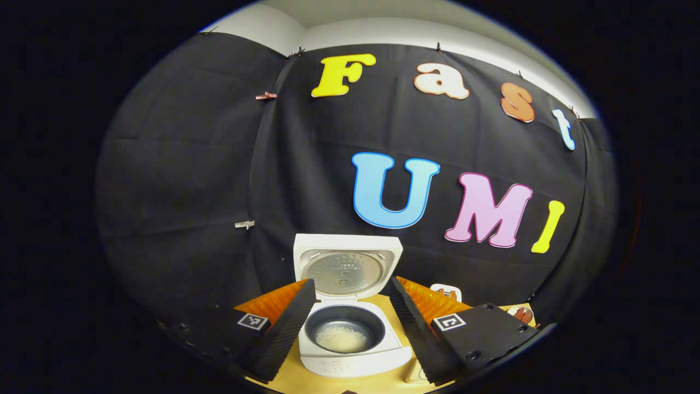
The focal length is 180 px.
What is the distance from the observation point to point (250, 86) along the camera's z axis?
1.884 feet

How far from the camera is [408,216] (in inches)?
24.46

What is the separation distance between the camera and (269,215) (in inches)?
30.81

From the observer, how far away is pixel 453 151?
1.752ft

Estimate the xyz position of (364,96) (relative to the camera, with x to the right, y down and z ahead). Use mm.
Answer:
(58, -495, 611)

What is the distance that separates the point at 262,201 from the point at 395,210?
0.612 metres

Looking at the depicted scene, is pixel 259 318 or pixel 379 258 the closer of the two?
pixel 259 318

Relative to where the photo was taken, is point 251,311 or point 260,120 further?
point 260,120

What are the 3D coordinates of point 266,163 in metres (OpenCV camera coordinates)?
(-0.405, -0.203, 0.750)

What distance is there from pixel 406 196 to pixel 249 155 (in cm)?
73.6

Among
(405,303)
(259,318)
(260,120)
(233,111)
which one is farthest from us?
(260,120)

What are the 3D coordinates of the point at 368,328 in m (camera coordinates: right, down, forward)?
(0.052, 0.412, 0.371)

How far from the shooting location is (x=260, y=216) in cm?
78.5

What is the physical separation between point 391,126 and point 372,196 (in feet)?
1.047

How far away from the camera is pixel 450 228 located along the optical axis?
0.573 meters

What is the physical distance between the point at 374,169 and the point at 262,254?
2.391 ft

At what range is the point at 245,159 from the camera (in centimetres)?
70.0

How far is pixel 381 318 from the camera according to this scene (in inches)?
14.21

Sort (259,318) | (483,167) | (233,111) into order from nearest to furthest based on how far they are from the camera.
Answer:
1. (259,318)
2. (483,167)
3. (233,111)

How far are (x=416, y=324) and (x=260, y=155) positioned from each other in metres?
0.883

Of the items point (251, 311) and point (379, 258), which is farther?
point (379, 258)

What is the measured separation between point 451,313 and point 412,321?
2.6 centimetres

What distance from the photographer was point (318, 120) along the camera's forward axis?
688 mm
